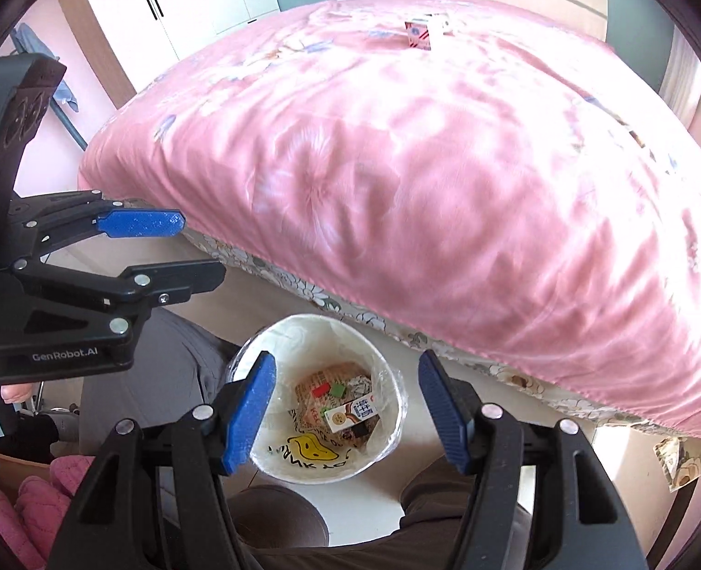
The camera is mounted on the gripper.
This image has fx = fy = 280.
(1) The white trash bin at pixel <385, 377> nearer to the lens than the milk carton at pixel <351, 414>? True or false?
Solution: True
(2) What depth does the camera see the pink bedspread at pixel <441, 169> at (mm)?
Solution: Approximately 185 mm
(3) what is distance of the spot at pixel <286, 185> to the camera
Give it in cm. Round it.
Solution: Approximately 24 cm
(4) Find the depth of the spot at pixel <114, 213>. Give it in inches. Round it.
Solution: Approximately 5 in
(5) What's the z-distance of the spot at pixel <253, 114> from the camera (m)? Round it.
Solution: Approximately 0.25 m
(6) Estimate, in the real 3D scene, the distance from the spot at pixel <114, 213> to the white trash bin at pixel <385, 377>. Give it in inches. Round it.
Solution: Approximately 13 in
